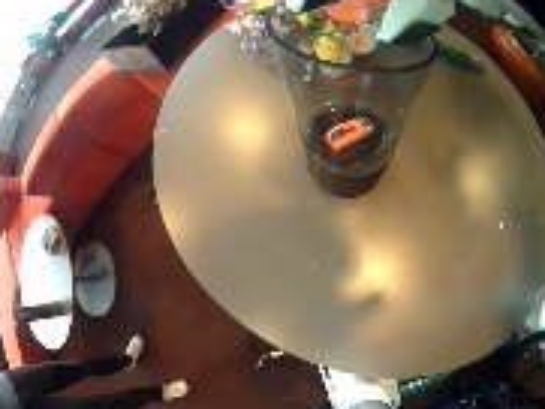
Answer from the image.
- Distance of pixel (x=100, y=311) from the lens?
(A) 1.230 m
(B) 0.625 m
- A
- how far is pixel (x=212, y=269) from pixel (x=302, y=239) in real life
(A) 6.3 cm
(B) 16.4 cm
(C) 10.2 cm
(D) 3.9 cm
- B
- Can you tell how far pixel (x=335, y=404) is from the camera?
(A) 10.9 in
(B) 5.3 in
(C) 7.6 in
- A
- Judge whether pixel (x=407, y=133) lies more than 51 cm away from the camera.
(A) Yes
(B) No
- B
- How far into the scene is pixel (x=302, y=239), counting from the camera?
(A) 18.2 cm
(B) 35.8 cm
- B
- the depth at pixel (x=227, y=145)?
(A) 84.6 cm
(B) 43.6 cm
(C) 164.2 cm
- B
